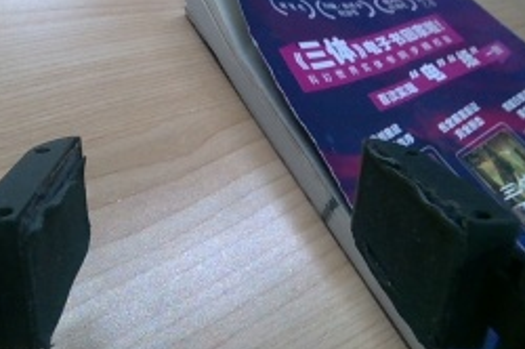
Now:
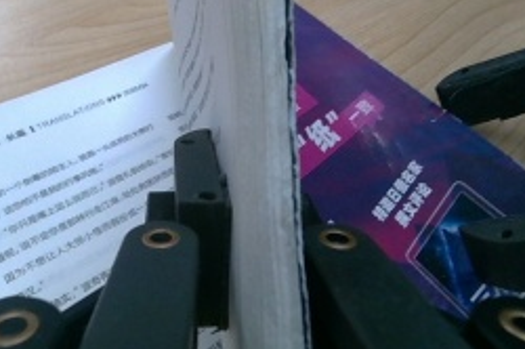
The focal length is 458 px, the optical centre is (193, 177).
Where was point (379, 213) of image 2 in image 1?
[506, 106]
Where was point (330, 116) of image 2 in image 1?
[473, 49]
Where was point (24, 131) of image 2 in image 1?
hidden
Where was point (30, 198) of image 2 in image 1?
hidden
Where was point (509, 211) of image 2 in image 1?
out of view
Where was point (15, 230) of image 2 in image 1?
hidden
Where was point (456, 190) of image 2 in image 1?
out of view
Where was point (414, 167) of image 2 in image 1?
out of view
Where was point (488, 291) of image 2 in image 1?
out of view
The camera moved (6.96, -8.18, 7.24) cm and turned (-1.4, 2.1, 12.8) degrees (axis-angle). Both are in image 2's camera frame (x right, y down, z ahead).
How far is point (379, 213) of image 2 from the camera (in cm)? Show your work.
Match in image 1: (506, 106)
Lens distortion: small
Corrected for the turn = (506, 106) rotated by (1.4, -2.1, -12.8) degrees = (460, 32)
Parallax in y = 32 − 213 = -181 px
Pixels from centre = 32 − 177 = -145 px
Depth = (focal length × move down − pixels from centre × move ahead) / parallax = (458 × (-8.18) − (-145) × 7.24) / (-181) = (-3746.44 − (-1049.8)) / (-181) = -2696.64 / (-181) = 14.9 cm
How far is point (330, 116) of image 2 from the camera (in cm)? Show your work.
Match in image 1: (473, 49)
Lens distortion: small
Corrected for the turn = (473, 49) rotated by (1.4, -2.1, -12.8) degrees = (417, -17)
Parallax in y = -17 − 116 = -133 px
Pixels from centre = -17 − 177 = -194 px
Depth = (focal length × move down − pixels from centre × move ahead) / parallax = (458 × (-8.18) − (-194) × 7.24) / (-133) = (-3746.44 − (-1404.56)) / (-133) = -2341.88 / (-133) = 17.6 cm
